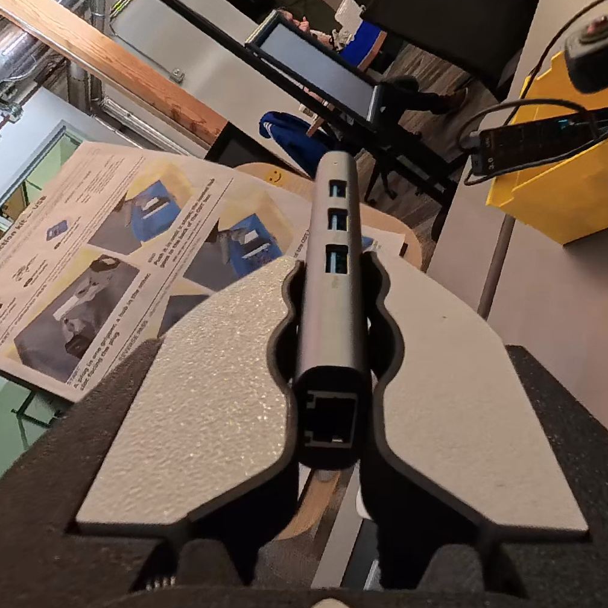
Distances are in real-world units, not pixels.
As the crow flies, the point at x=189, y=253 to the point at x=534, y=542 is 18.3 in.
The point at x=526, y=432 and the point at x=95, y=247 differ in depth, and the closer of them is the point at x=526, y=432.
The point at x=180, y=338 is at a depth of 3.8 in.
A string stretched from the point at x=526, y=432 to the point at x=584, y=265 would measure 18.5 in.
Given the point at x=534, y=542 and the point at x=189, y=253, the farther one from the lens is the point at x=189, y=253.
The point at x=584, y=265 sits 18.5 in from the camera.
